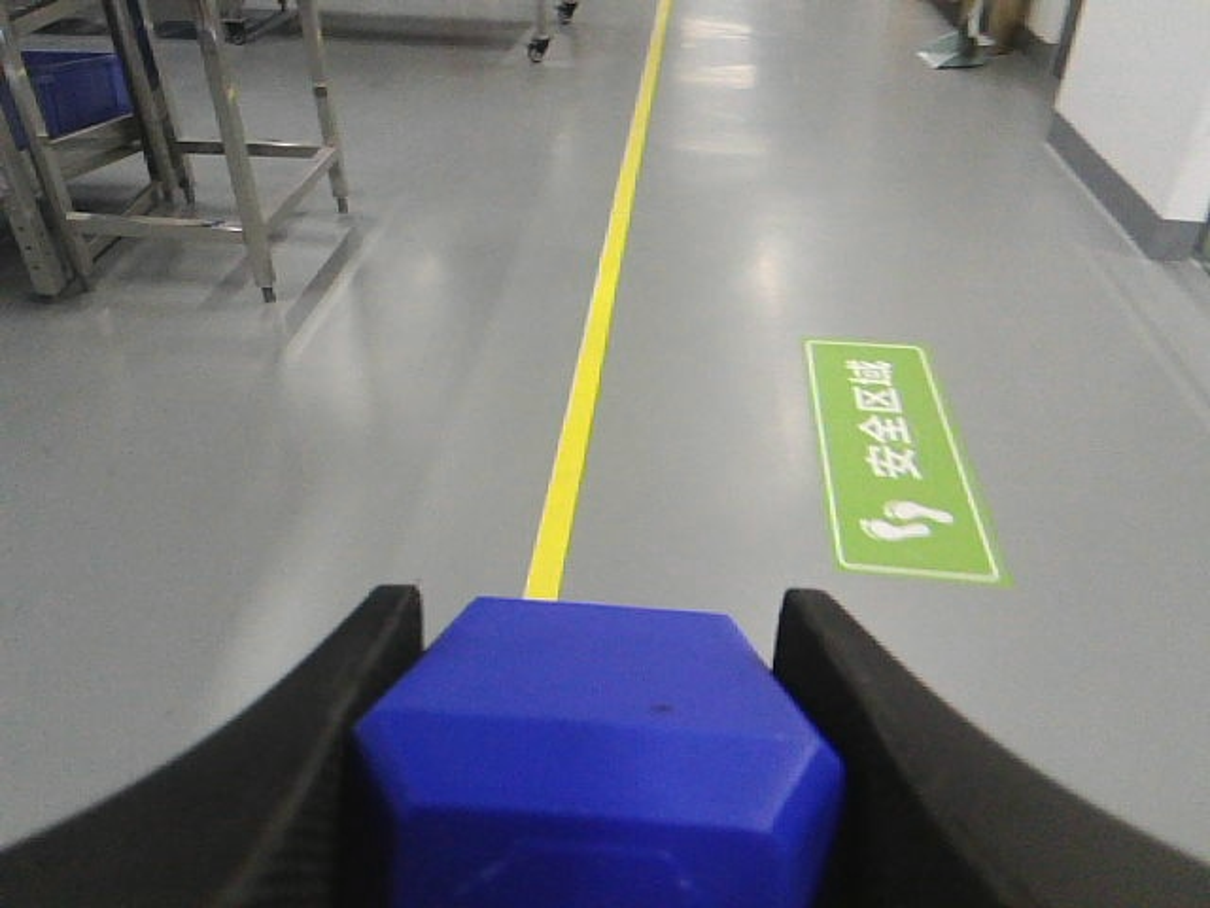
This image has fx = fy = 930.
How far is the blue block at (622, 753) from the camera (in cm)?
9.0
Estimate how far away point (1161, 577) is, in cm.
157.5
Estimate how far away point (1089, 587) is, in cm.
155.1
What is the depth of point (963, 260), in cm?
254.8
